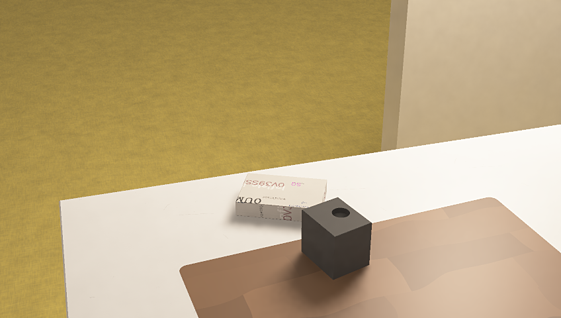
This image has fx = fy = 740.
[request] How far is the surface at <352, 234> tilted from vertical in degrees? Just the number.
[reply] 0
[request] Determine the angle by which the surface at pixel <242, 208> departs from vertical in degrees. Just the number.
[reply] 0
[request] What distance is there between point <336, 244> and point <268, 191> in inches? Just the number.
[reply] 7.1
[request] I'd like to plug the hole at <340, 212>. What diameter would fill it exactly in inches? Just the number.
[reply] 0.8
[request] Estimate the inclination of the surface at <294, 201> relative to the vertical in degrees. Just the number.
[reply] 90
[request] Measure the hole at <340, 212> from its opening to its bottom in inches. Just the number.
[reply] 0.3
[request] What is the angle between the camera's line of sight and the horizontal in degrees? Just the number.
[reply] 29
